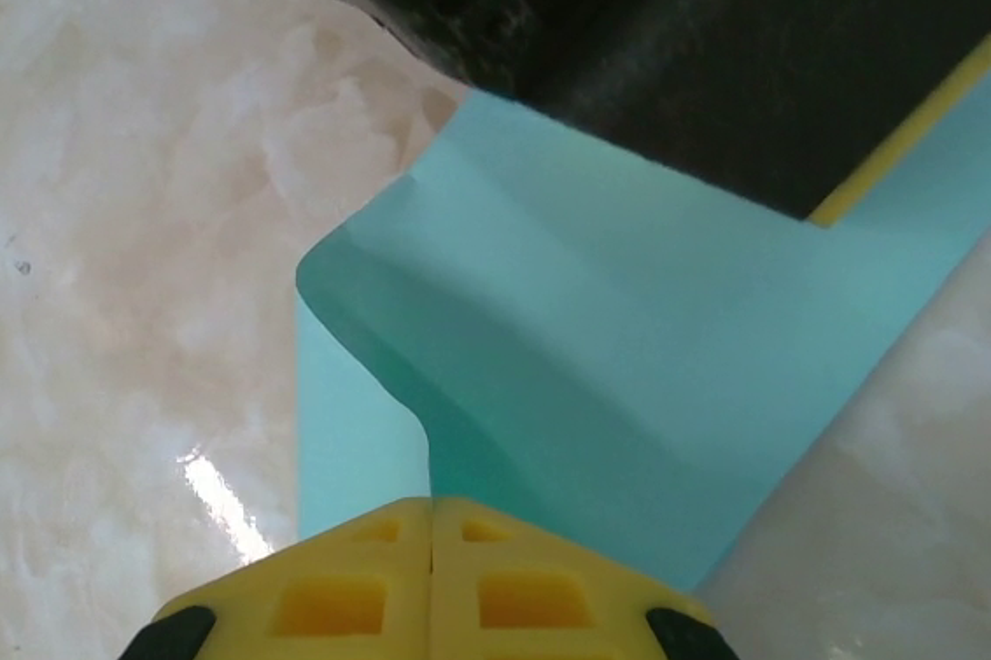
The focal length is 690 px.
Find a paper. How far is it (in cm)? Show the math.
Position in the image: (618, 345)
Opposite edges: (300, 351), (900, 332)
Span in pixels = sqrt((900 - 300)**2 + (351 - 332)**2) = 600 px
Physical span ~ 11.6 cm
Distance from the camera = focal length * physical span / span in pixels = 690 * 11.6 / 600 = 13.3 cm
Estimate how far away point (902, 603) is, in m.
0.110
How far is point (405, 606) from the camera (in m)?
0.064
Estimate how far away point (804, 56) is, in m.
0.058
